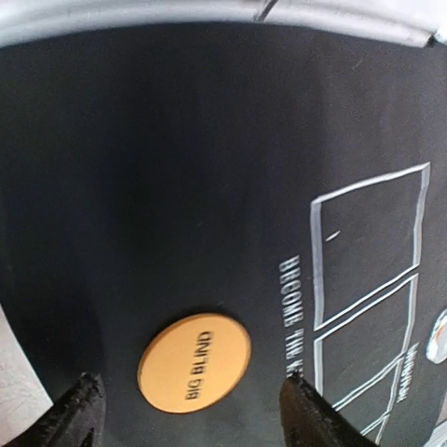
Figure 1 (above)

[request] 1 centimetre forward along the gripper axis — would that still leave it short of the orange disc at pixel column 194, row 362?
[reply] yes
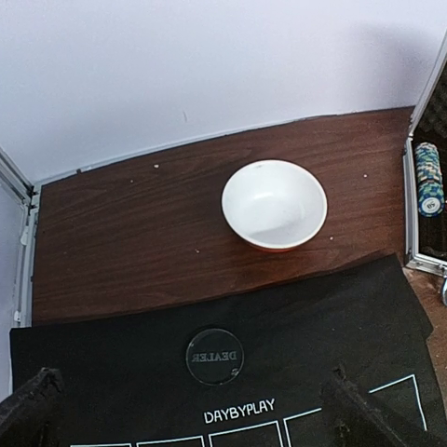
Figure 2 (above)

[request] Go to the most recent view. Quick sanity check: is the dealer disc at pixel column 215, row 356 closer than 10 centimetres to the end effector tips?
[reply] no
